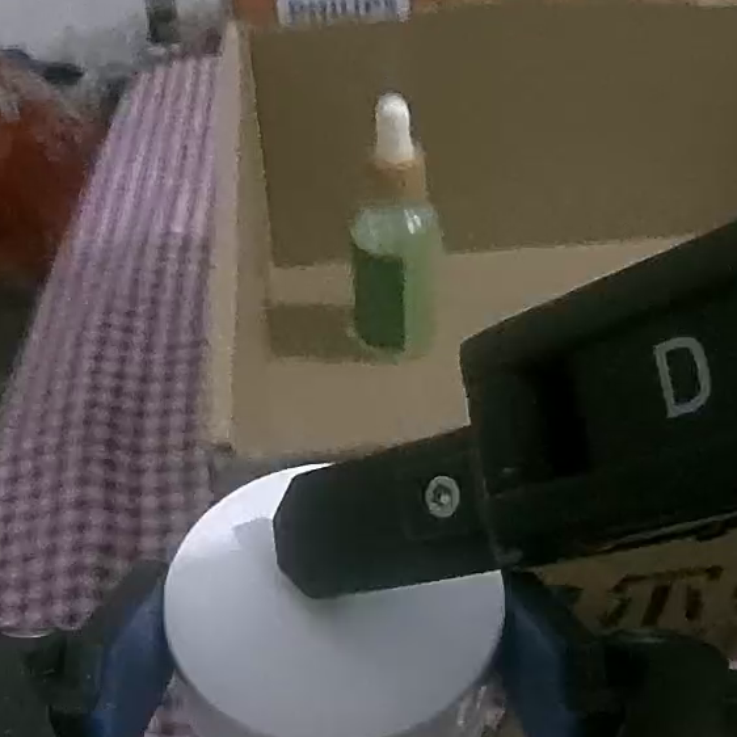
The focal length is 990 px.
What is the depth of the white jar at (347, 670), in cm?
12.0
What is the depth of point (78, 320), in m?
0.391
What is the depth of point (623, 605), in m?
0.228
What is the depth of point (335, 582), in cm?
11.1
